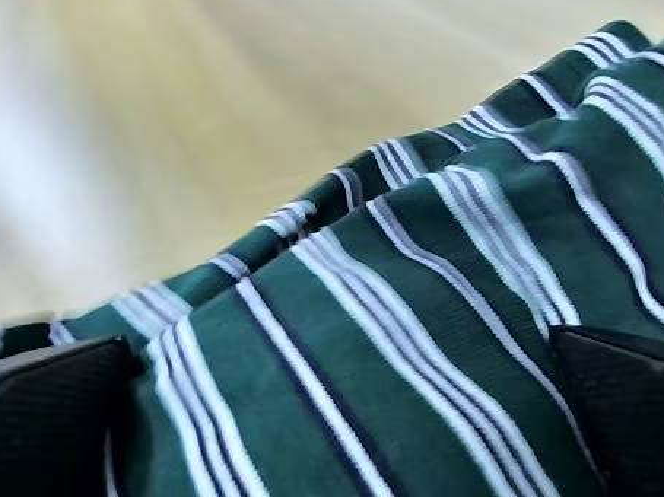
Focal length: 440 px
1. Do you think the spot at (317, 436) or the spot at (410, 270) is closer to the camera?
the spot at (317, 436)
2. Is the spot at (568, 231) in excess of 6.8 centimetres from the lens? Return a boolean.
true
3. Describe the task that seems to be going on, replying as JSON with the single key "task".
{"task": "handling a piece of striped fabric"}
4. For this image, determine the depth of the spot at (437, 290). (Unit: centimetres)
roughly 9.1 centimetres
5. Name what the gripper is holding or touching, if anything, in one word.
Fabric
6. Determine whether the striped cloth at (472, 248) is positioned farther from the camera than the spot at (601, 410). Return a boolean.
true
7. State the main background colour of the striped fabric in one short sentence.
The fabric is mainly dark green.
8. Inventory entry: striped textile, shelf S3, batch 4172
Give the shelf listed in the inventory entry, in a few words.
Shelf S3
